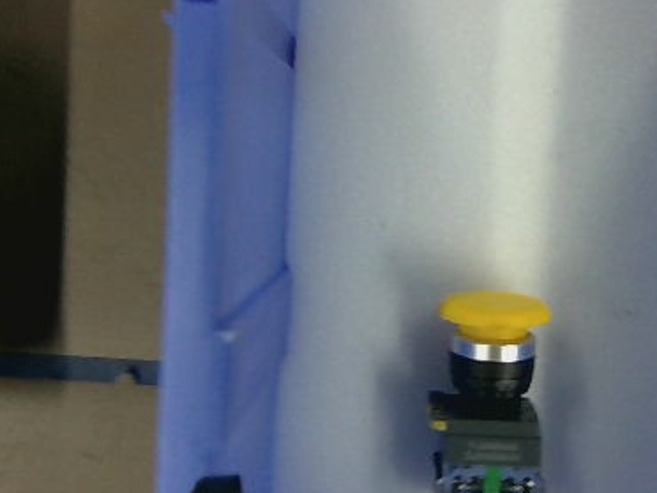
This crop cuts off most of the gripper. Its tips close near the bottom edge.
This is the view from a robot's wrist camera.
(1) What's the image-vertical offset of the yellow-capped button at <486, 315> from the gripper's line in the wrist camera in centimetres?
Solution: For the arm to point straight at the yellow-capped button at <486, 315>, its up/down shift in the gripper's own frame is 0.3 cm up.
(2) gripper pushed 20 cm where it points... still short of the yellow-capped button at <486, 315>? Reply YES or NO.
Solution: NO
